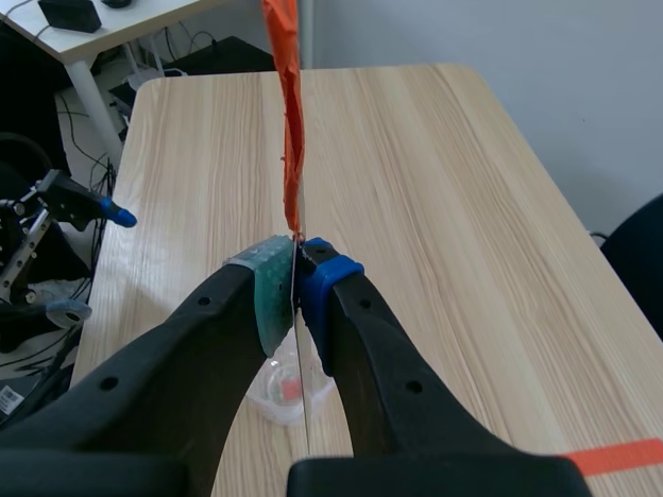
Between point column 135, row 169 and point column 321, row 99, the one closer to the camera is point column 135, row 169.
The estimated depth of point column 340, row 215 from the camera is 54 centimeters.
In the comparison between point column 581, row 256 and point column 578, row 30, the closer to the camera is point column 581, row 256.
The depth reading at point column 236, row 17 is 134 centimeters.
